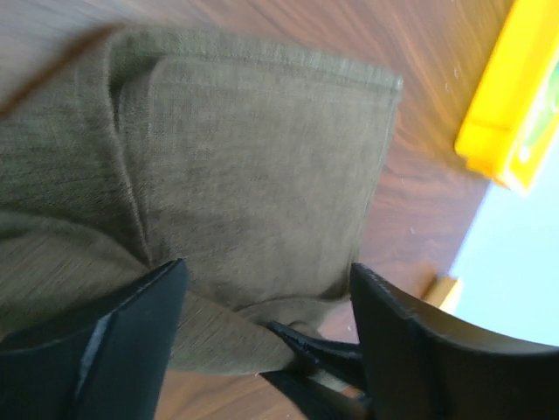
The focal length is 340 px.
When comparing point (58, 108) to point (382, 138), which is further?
point (382, 138)

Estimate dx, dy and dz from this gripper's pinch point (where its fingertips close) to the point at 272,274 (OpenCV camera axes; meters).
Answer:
(0.000, 0.016, 0.078)

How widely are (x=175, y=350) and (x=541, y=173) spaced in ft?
2.537

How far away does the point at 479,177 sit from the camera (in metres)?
0.574

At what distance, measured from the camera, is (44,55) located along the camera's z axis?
0.098m

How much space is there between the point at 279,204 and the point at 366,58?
0.353ft

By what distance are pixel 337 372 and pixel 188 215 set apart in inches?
4.33

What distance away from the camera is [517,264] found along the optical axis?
68.7 centimetres

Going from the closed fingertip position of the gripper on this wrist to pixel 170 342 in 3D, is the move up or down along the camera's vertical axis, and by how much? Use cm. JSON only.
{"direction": "down", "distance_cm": 2.5}

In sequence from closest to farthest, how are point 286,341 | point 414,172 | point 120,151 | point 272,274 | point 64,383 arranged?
point 64,383
point 120,151
point 286,341
point 272,274
point 414,172

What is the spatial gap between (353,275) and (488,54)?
0.366 m

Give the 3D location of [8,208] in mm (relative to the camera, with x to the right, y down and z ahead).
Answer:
(-87, -1, 105)

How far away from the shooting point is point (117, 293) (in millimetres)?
102

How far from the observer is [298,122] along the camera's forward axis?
0.612 ft

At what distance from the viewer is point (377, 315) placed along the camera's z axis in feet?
0.345

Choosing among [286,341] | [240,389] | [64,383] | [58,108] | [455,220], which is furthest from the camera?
[455,220]

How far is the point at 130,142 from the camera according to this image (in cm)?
12.6

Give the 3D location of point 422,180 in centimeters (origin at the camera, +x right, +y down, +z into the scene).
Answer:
(15.0, -3.5, 37.2)

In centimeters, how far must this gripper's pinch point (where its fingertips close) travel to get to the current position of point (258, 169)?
5.6

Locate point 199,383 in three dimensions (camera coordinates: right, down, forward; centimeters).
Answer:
(-5.5, 10.9, 21.6)

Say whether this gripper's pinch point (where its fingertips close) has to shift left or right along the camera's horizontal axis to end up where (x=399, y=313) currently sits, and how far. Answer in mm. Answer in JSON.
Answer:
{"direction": "right", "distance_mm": 38}

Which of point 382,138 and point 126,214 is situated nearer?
point 126,214

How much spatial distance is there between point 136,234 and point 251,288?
0.302 ft

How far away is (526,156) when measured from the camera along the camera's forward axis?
0.609 meters

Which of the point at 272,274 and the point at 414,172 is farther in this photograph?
the point at 414,172

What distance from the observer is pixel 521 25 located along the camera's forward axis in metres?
0.362

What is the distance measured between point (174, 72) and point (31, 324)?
0.321ft
